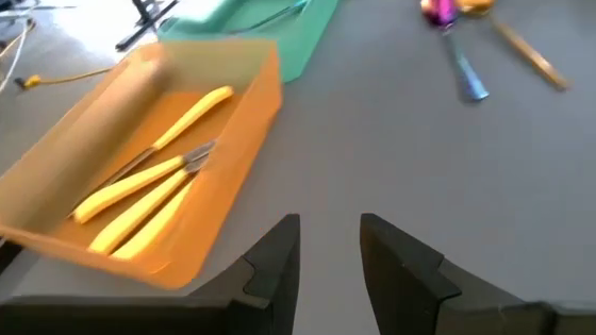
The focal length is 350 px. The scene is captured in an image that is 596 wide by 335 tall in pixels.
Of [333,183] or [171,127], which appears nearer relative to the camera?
[333,183]

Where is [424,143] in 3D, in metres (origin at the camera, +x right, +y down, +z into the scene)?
(0.115, -0.022, 0.314)

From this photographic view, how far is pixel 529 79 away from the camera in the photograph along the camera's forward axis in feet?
1.117

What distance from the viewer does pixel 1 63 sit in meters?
2.844

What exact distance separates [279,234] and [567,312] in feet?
0.203

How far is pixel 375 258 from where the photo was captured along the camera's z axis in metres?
0.089

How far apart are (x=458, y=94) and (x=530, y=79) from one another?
0.072 metres

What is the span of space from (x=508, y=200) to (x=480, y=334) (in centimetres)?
25.2

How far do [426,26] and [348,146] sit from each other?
0.223 metres

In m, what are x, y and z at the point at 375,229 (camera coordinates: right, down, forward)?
(0.021, 0.016, 0.092)

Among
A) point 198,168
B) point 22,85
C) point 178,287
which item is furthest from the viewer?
point 22,85

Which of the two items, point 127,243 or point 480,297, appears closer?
point 480,297

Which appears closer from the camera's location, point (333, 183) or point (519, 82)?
point (333, 183)

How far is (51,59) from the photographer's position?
8.822 ft

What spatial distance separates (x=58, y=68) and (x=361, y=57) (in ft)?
9.559

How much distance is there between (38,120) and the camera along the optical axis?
213.4 cm

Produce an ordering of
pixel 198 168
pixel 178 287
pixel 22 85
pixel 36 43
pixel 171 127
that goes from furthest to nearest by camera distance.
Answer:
pixel 36 43 > pixel 22 85 > pixel 171 127 > pixel 198 168 > pixel 178 287

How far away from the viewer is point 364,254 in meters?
0.100

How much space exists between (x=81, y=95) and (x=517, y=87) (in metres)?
2.530

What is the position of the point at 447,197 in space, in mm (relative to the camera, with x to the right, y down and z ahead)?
(119, 24, 273)

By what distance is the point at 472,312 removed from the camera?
0.050 meters

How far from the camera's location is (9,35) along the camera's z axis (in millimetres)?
3138

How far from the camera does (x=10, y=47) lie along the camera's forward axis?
9.784ft
